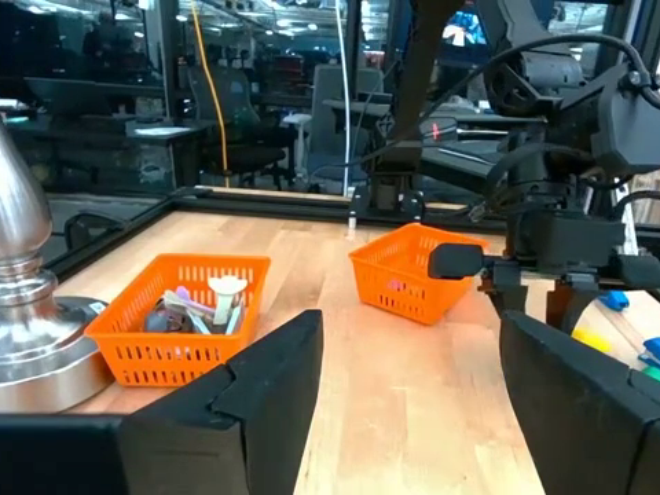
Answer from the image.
Which way, and how far, should the hand shift sideways to be centered on the small orange basket seen at [154, 359], in centimetres? No need to be exact.
Answer: Left by 17 cm
How far is the small orange basket seen at [154, 359] from the tool's pointing line, up or down, in the wrist camera image, in centimetres? No need to be exact.
Answer: Down by 13 cm
Determine the axial distance between the fingertips and the small orange basket seen at [154, 359]. Give it in centimetres. No need to be exact.
Answer: 19 cm
